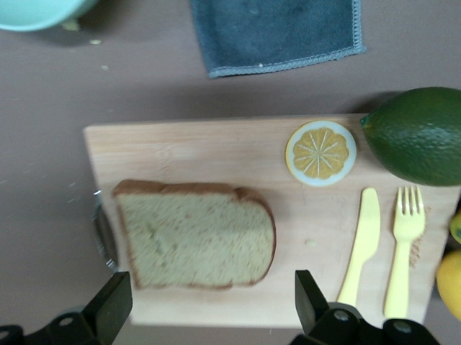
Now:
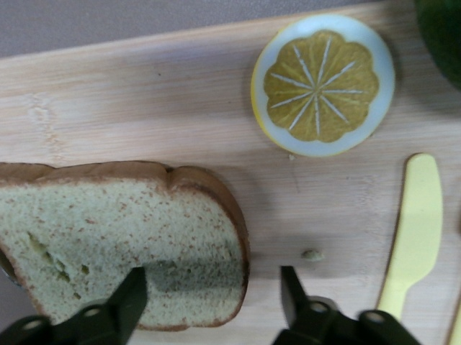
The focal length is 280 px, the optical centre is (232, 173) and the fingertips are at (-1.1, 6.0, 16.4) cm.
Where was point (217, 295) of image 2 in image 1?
[254, 265]
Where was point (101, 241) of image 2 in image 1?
[191, 229]
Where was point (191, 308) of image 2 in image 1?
[237, 273]
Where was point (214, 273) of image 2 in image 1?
[255, 250]
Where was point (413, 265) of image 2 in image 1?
[365, 250]
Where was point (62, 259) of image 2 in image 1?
[162, 239]
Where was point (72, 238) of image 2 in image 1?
[173, 227]
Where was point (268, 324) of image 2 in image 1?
[278, 290]
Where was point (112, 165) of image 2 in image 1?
[204, 185]
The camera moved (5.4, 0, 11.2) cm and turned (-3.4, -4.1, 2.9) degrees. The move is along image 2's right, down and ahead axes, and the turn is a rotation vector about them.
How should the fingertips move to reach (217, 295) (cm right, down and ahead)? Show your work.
Same point in image 1: (254, 265)
Lens distortion: small
Corrected for the turn = (254, 265) rotated by (3.4, 4.1, -2.9) degrees = (278, 246)
Parallax in x = 278 - 217 = 61 px
Pixels from centre = 278 - 232 = 46 px
Depth = (focal length * move right - pixels from centre * move ahead) / parallax = (280 * 5.4 - 46 * 11.2) / 61 = (1512 - 515.2) / 61 = 996.8 / 61 = 16.3 cm
Right of the camera = (x - centre x) * depth / focal length = (217 - 232) * 16.3 / 280 = -0.9 cm
Down from the camera = (y - centre y) * depth / focal length = (295 - 173) * 16.3 / 280 = 7.1 cm
Offset = (right, down, depth) - fingertips = (-0.9, 7.1, 16.3) - (-1.1, 6.0, 16.4) = (0.2, 1.1, -0.1) cm
Between the fingers? maybe
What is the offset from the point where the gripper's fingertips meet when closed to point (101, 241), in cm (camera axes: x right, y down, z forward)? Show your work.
Same point in image 1: (191, 229)
Lens distortion: small
Corrected for the turn = (191, 229) rotated by (3.4, 4.1, -2.9) degrees = (214, 213)
Parallax in x = 214 - 101 = 113 px
Pixels from centre = 214 - 232 = -18 px
Depth = (focal length * move right - pixels from centre * move ahead) / parallax = (280 * 5.4 - (-18) * 11.2) / 113 = (1512 - (-201.6)) / 113 = 1713.6 / 113 = 15.2 cm
Right of the camera = (x - centre x) * depth / focal length = (101 - 232) * 15.2 / 280 = -7.1 cm
Down from the camera = (y - centre y) * depth / focal length = (241 - 173) * 15.2 / 280 = 3.7 cm
Offset = (right, down, depth) - fingertips = (-7.1, 3.7, 15.2) - (-1.1, 6.0, 16.4) = (-6.0, -2.3, -1.2) cm
Between the fingers? no
